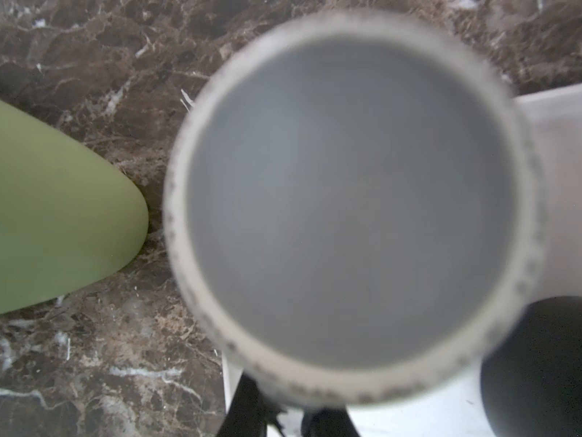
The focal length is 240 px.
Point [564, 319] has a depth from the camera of 10.5cm.
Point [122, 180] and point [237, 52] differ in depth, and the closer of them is point [122, 180].
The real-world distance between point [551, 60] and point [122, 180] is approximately 24.1cm.
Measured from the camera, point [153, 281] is 14.9cm away.
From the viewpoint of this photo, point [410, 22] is 14.7cm away.
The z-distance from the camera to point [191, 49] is 16.3cm.
